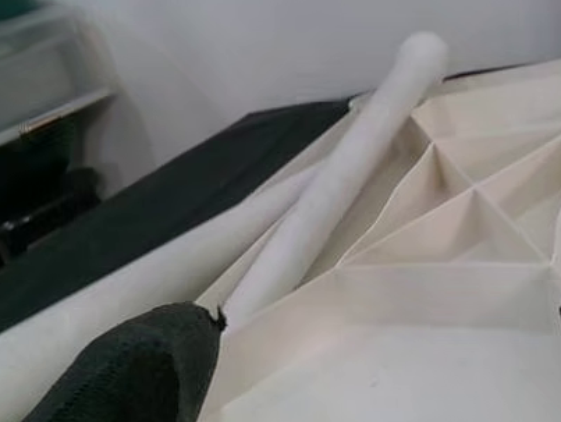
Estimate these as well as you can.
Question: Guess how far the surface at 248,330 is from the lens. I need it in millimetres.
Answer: 257 mm

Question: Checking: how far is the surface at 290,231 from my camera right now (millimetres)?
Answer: 326 mm

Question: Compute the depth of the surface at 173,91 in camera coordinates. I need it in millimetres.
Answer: 935 mm

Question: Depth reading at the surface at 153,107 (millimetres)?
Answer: 974 mm

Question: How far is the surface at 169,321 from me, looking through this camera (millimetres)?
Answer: 90 mm

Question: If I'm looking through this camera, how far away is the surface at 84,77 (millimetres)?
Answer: 966 mm

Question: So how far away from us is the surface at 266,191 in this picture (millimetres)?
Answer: 394 mm

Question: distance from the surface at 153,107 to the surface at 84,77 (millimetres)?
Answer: 116 mm

